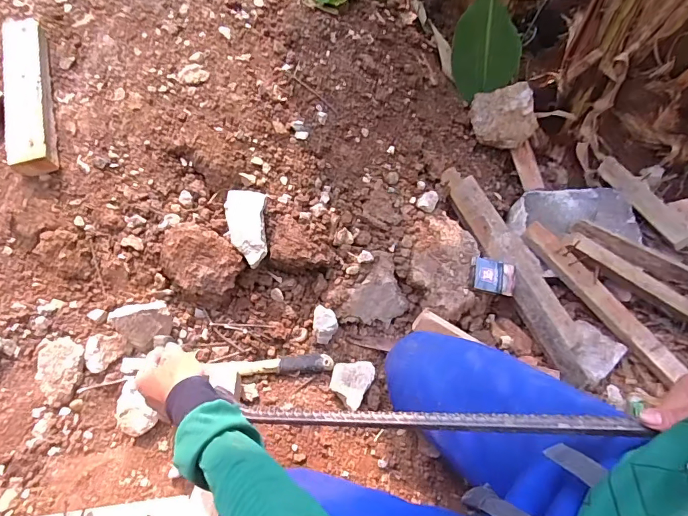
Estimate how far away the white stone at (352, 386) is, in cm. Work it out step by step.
Endpoints: (353, 362), (352, 411)
Actual size ~ 8.1 cm
Apparent size = sqrt((353 - 352)**2 + (411 - 362)**2) = 49 px
Focal length ~ 430 px
Distance from the camera = focal length * actual size / apparent size = 430 * 8.1 / 49 = 71.1 cm
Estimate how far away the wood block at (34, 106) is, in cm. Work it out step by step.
Endpoints: (19, 19), (34, 176)
Actual size ~ 26.1 cm
Apparent size = sqrt((34 - 19)**2 + (176 - 19)**2) = 158 px
Distance from the camera = focal length * actual size / apparent size = 430 * 26.1 / 158 = 71.0 cm
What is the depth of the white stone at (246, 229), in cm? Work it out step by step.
Endpoints: (247, 190), (250, 268)
Actual size ~ 12.8 cm
Apparent size = sqrt((250 - 247)**2 + (268 - 190)**2) = 78 px
Distance from the camera = focal length * actual size / apparent size = 430 * 12.8 / 78 = 70.6 cm
